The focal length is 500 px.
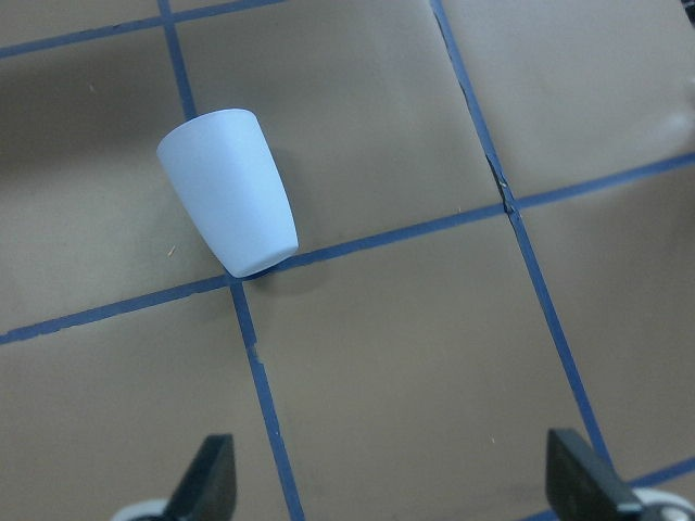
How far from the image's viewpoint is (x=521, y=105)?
45.3 cm

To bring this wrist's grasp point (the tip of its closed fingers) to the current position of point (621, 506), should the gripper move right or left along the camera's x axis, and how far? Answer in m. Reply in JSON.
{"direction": "right", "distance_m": 0.047}

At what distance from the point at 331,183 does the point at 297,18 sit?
16.0cm

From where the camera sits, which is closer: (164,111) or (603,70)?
(164,111)

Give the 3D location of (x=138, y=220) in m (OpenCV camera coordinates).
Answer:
(-0.169, -0.033, 0.405)

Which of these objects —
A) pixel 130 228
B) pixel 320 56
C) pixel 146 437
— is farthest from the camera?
pixel 320 56

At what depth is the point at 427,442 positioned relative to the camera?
0.386 metres

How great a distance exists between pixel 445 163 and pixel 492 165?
4.1cm

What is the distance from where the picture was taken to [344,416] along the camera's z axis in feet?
1.264

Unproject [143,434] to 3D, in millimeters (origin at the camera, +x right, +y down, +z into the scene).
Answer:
(-151, 127, 371)

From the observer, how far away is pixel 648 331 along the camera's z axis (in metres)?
0.417

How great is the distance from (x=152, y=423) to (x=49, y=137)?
248 mm

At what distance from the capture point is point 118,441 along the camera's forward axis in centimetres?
36.9

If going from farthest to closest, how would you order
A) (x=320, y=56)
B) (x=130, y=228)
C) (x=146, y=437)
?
1. (x=320, y=56)
2. (x=130, y=228)
3. (x=146, y=437)

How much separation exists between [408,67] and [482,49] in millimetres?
73

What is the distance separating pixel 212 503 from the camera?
12.2 cm

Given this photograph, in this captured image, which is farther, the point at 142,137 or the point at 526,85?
the point at 526,85

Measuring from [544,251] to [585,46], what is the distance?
206 millimetres

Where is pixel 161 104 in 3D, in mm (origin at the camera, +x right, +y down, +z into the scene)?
(-159, -134, 427)

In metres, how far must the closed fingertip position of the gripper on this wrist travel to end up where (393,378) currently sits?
0.237

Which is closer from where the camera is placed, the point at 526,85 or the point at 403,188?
the point at 403,188

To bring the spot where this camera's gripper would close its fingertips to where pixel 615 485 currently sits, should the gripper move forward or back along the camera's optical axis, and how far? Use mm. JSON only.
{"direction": "back", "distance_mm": 48}

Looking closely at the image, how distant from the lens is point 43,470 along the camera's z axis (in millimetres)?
361

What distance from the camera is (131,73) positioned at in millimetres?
430

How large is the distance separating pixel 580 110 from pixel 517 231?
0.133 metres

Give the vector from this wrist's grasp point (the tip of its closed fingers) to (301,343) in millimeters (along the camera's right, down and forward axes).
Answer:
(-49, 6, 234)

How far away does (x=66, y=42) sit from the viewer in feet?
1.414
